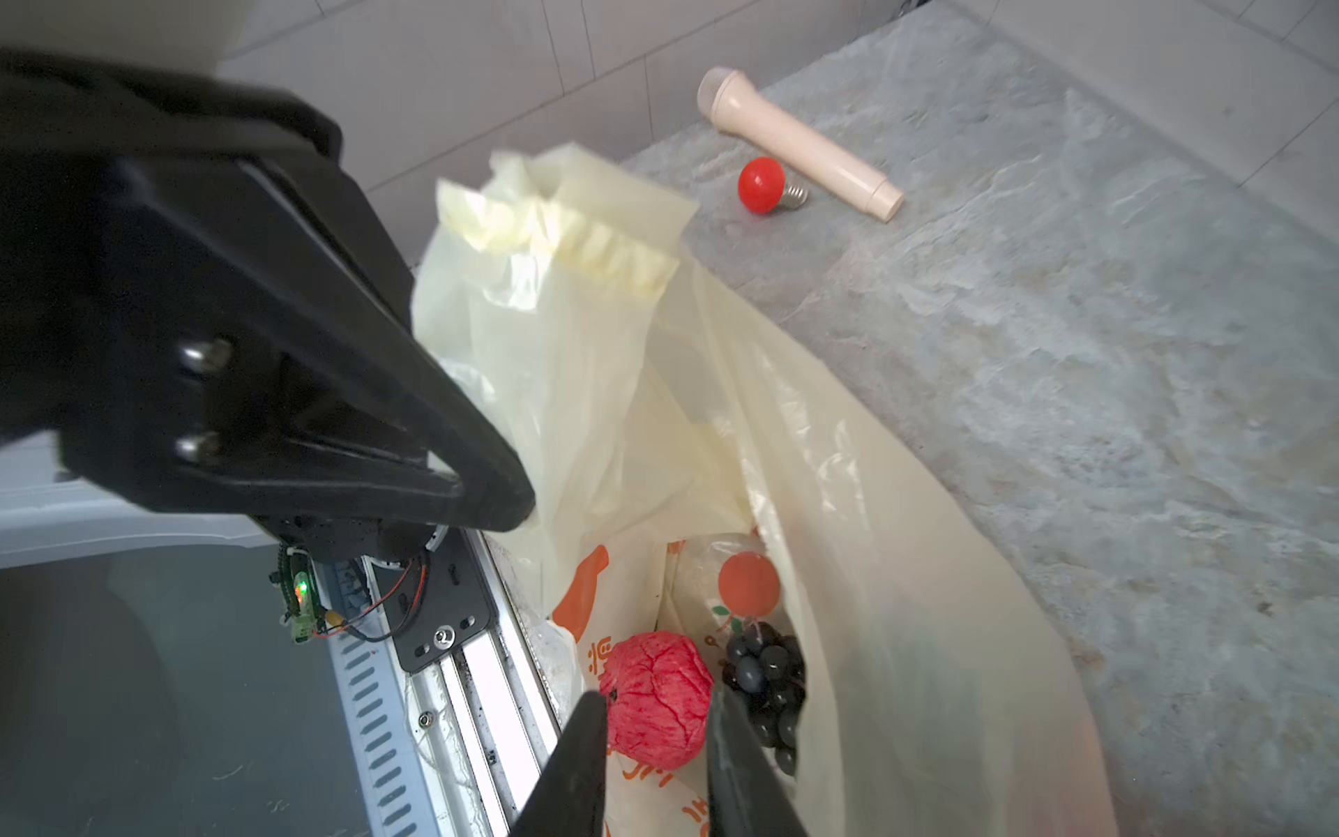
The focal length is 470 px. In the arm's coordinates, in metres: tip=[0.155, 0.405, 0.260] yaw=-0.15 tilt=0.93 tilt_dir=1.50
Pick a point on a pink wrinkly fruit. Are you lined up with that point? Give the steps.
Pink wrinkly fruit: pixel (656, 731)
Spot straight below the gripper: (685, 698)
Gap right in the image ~ -0.016 m
Gap up in the image ~ -0.016 m
Image right, in the arm's axes = (cos(yaw), sin(yaw)) = (cos(-0.15), sin(-0.15)) = (0.989, -0.149)
Image up, in the arm's axes = (-sin(yaw), cos(yaw)) = (0.149, 0.989)
Move = gap right * image right + gap up * image up = -0.016 * (0.989, -0.149) + (-0.016) * (0.149, 0.989) = (-0.018, -0.013) m
New position = tip + move = (0.155, 0.405) + (-0.018, -0.013) = (0.137, 0.392) m
Distance to move = sqrt((-0.018)**2 + (-0.013)**2) = 0.022 m
Lined up (within 0.02 m)? 0.022 >= 0.02, so no
